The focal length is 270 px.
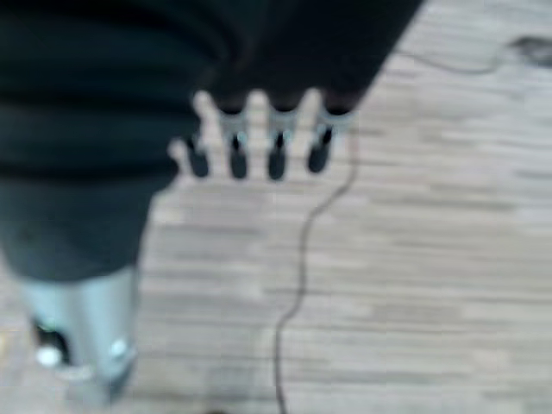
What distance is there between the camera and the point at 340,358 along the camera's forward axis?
55.4 cm

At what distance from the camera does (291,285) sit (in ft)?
1.982

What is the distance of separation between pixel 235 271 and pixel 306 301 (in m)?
0.170

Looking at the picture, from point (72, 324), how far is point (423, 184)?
32.05 inches

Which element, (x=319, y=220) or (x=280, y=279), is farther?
(x=319, y=220)

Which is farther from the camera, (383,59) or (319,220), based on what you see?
(319,220)

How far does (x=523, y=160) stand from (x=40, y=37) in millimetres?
1134

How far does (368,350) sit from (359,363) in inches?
1.31

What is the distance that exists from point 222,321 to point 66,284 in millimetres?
426

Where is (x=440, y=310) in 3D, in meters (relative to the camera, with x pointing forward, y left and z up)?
(0.613, -0.398, -0.202)

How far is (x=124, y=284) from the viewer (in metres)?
0.202

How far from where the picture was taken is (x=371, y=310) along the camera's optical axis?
1.961ft

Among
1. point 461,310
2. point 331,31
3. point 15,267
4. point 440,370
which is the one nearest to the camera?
point 331,31

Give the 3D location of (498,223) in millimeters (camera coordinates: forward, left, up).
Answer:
(720, -623, -10)

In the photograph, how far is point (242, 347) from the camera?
1.805 feet

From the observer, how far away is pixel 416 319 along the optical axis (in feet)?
1.967

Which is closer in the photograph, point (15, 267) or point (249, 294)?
point (15, 267)

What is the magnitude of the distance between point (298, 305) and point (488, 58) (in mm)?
1191

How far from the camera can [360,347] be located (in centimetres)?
56.6

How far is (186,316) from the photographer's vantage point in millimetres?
566

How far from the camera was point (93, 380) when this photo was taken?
0.271 m

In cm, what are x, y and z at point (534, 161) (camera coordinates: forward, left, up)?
(82.1, -82.5, 17.8)

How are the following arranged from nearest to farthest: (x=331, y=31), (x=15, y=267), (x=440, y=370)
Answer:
(x=331, y=31) → (x=15, y=267) → (x=440, y=370)
